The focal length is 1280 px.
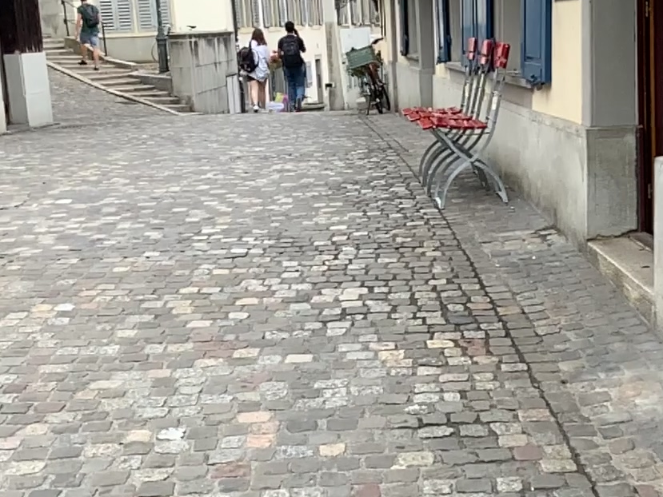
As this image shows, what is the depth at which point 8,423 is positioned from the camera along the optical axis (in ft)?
13.2

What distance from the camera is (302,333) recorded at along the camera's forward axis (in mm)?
4855

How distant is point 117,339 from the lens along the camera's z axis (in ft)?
16.0

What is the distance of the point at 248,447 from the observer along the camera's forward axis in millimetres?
3743

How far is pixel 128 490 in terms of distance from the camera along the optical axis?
11.5 ft

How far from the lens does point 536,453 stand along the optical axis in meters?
3.57
